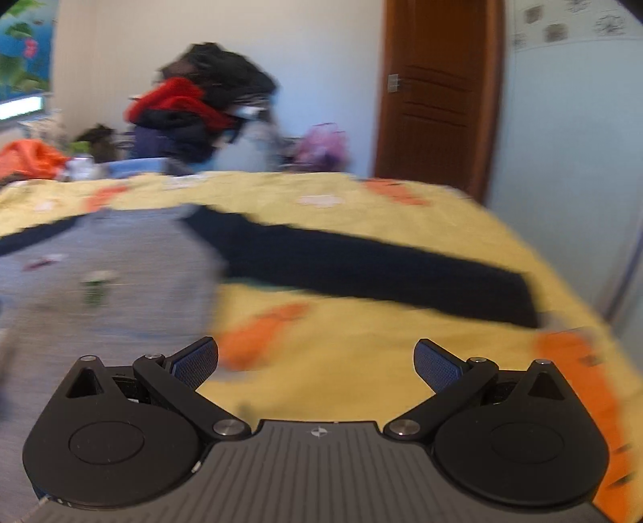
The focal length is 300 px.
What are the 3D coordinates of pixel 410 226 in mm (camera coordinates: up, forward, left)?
(60, 399, -129)

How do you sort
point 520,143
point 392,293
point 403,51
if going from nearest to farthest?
point 392,293
point 520,143
point 403,51

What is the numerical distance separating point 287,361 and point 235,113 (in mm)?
1817

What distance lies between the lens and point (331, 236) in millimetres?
347

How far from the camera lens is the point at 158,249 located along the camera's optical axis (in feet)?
1.040

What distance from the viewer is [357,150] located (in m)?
2.121

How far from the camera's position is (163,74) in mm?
1436

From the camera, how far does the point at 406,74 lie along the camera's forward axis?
1768 millimetres

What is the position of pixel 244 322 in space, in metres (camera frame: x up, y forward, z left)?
(-0.041, 0.226, 0.057)

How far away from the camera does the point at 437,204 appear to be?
48.3 cm

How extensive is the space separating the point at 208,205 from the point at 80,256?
8.48 inches

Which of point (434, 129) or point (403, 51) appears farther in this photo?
point (434, 129)

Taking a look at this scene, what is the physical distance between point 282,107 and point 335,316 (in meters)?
2.165

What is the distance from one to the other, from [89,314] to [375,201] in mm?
437

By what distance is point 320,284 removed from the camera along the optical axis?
0.271 metres

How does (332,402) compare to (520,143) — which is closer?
(332,402)

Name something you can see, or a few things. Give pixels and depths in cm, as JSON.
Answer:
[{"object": "bedspread", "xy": [361, 345], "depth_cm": 20.8}]

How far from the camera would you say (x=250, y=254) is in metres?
0.308
